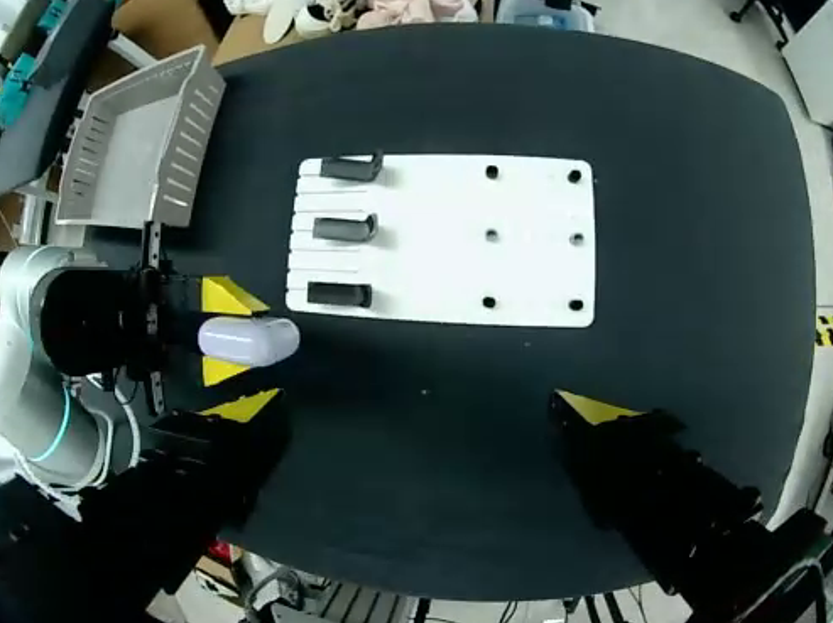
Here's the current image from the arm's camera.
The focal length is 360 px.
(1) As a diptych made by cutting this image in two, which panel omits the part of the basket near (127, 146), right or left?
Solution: right
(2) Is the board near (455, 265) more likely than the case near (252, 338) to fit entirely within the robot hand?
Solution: no
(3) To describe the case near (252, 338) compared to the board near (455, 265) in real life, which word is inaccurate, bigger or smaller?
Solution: bigger
